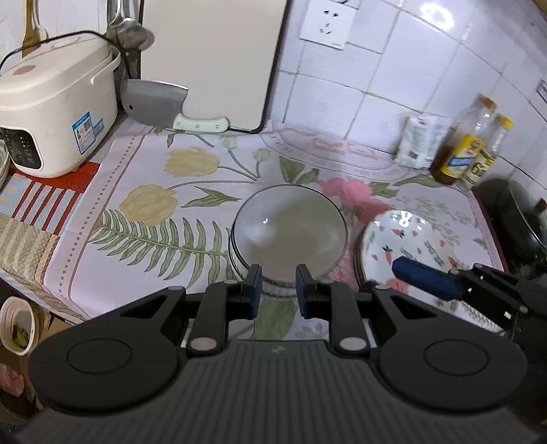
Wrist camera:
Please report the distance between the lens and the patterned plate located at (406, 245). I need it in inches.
About 15.0 inches

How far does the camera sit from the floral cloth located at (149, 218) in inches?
About 13.7 inches

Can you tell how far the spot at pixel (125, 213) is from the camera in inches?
About 13.5 inches

